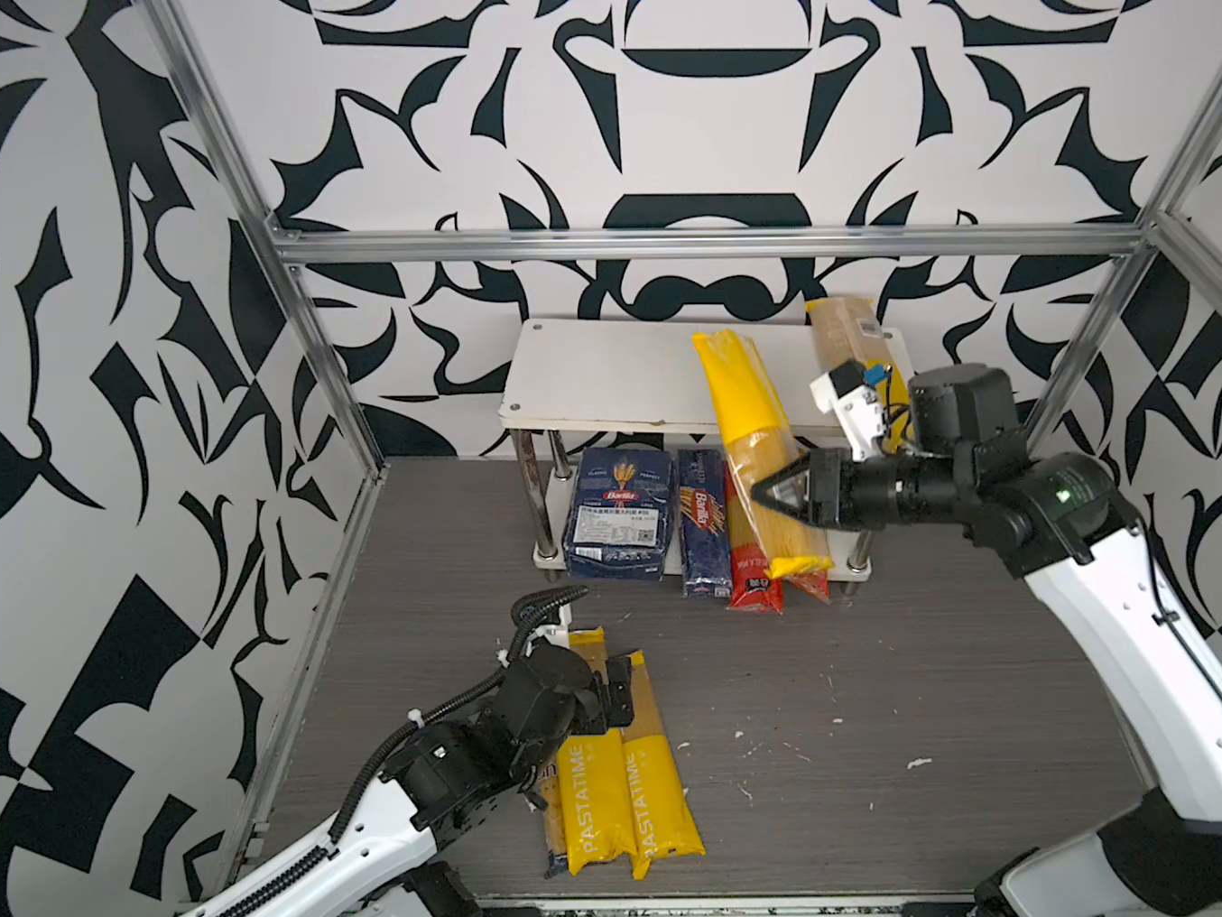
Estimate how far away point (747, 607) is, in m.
0.940
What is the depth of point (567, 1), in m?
0.750
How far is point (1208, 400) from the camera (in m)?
0.853
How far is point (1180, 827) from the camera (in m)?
0.455
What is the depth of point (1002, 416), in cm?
48.4
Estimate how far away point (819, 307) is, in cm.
91.0
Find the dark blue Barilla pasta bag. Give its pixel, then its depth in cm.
(618, 498), 99.6 cm
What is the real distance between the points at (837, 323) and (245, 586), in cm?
85.5
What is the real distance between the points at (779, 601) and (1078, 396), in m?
0.631
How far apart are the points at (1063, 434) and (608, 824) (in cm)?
96.9
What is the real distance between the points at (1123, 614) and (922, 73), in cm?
70.2
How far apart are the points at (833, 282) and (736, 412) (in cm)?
47.0
